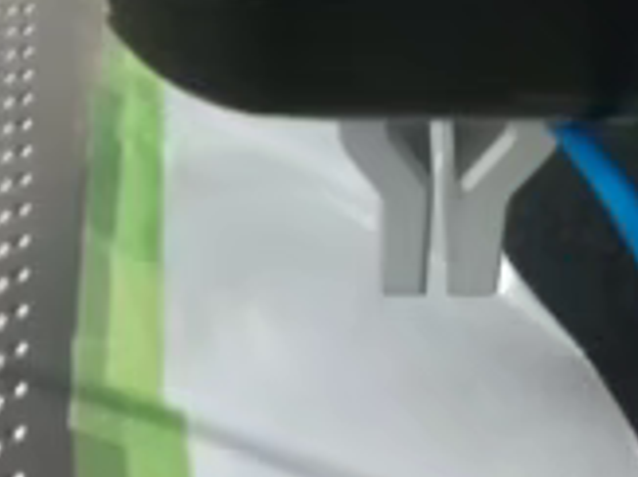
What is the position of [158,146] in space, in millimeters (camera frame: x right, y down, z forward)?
(-83, -48, 619)

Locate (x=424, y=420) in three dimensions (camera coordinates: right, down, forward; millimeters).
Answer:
(54, 93, 611)

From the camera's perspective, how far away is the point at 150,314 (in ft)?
1.709

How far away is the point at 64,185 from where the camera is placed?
545 mm

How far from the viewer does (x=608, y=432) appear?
0.739m

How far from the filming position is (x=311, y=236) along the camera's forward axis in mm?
672

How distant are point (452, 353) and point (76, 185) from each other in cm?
25.1

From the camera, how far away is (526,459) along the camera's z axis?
2.122 feet

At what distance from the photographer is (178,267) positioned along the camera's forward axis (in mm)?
562

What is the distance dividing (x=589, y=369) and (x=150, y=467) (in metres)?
0.413

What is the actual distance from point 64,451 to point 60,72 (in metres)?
0.238

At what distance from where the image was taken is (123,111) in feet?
2.036

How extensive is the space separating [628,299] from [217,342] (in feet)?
1.142

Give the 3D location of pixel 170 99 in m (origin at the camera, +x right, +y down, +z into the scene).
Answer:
(-0.083, -0.078, 0.663)

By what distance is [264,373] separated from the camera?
1.802ft

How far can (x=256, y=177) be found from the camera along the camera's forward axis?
0.674m

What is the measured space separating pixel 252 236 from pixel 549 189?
0.281 meters
